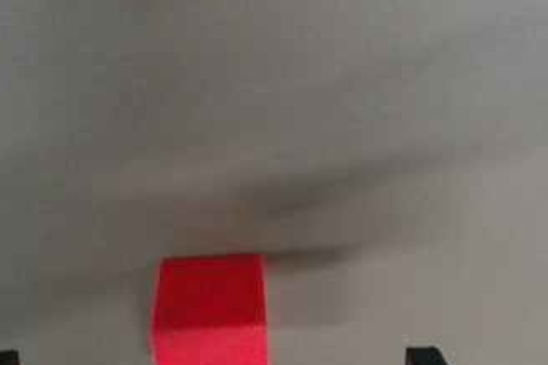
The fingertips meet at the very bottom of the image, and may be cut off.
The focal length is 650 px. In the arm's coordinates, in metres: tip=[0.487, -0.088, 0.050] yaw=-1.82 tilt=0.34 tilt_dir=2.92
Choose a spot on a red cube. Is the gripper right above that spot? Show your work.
Red cube: pixel (210, 330)
Spot straight below the gripper: (221, 224)
Offset right in the picture ≈ -0.002 m
Offset up in the picture ≈ -0.015 m
Picture right, in the arm's axes = (cos(yaw), sin(yaw)) = (cos(-1.82), sin(-1.82)) = (-0.247, -0.969)
Picture up, in the arm's axes = (-sin(yaw), cos(yaw)) = (0.969, -0.247)
Move = offset right × picture right + offset up × picture up = -0.002 × (-0.247, -0.969) + (-0.015) × (0.969, -0.247) = (-0.014, 0.006) m
Target = tip + move = (0.487, -0.088) + (-0.014, 0.006) = (0.473, -0.082) m
Distance to move = √((-0.014)² + 0.006²) = 0.015 m
Lined up (within 0.02 m)? 0.015 < 0.02, so yes
